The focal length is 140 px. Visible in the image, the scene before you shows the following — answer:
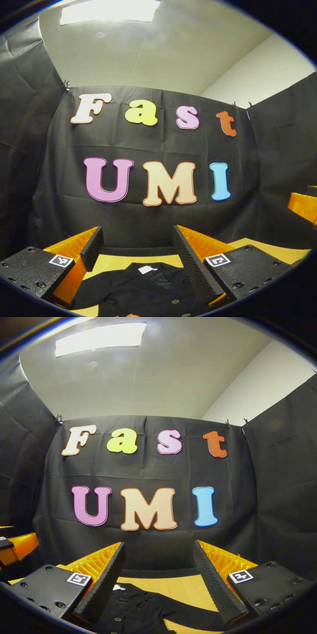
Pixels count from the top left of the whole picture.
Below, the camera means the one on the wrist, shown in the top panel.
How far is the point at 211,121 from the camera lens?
3.175ft

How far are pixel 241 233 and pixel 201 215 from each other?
17.04 inches

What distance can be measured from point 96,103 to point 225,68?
1990 mm

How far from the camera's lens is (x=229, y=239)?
0.730 m

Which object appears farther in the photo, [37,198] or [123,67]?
[123,67]

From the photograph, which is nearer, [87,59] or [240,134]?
[240,134]

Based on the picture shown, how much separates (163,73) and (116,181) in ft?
6.517

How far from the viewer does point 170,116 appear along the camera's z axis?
930 mm

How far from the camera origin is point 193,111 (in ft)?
3.168

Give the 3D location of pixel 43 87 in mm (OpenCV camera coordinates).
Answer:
(-689, -517, 529)

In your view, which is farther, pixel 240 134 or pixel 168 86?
pixel 168 86

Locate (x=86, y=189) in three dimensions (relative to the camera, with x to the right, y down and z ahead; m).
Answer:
(-0.409, 0.206, 0.712)

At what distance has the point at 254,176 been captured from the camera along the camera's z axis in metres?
0.901

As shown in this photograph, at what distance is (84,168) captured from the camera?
745 millimetres

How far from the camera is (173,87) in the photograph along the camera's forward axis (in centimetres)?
210.7

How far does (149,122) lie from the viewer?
2.944 ft

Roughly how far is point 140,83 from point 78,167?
1.989 m

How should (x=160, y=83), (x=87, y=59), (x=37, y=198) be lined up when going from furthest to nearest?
(x=160, y=83) > (x=87, y=59) > (x=37, y=198)

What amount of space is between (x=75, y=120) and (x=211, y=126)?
990 mm

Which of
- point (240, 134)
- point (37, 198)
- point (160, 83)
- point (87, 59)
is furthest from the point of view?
point (160, 83)

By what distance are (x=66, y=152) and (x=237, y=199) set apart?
3.974 ft

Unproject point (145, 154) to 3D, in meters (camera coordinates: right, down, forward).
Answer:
(-0.074, -0.028, 0.824)

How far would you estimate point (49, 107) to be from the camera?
2.269 ft
